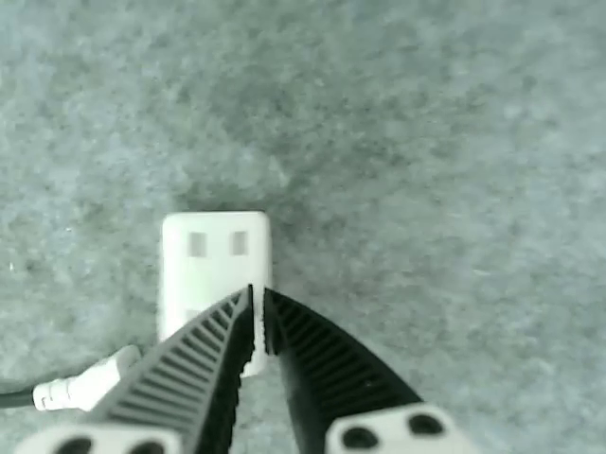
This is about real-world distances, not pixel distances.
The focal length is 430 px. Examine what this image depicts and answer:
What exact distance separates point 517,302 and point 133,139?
150mm

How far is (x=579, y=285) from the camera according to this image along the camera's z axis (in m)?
0.158

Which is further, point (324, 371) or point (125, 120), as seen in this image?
point (125, 120)

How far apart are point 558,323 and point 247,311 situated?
12.2 centimetres

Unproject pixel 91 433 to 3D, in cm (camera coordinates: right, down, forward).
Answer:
(-3.4, 3.5, 7.3)

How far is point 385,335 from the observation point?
0.166 meters

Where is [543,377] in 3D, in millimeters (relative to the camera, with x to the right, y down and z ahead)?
(97, 60, 168)

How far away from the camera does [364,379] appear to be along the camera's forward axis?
8.8 cm

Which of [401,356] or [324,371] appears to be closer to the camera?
[324,371]

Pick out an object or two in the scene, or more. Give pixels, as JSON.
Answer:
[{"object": "white socket block", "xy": [215, 248]}]

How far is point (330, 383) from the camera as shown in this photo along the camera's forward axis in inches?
3.42

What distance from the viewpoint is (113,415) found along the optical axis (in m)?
0.079

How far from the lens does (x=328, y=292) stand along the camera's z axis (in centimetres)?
16.4

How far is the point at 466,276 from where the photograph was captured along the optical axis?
159 millimetres

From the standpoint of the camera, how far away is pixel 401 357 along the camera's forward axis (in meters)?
0.168

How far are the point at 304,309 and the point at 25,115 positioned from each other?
0.118 metres
